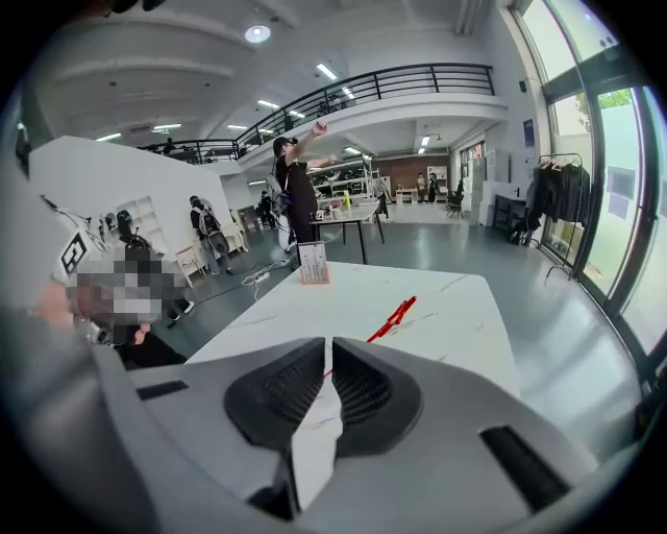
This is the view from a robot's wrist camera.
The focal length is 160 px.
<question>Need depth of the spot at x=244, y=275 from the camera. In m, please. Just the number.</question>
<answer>2.48</answer>
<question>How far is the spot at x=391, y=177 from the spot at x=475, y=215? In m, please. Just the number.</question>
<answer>3.25</answer>
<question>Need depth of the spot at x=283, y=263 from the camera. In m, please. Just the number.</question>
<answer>2.61</answer>
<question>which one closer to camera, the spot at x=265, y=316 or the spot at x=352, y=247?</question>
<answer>spot at x=265, y=316</answer>
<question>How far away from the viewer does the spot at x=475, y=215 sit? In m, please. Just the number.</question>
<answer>3.05</answer>
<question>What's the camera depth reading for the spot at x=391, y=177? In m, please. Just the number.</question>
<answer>5.22</answer>
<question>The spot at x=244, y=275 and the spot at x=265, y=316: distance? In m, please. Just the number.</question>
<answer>2.41</answer>
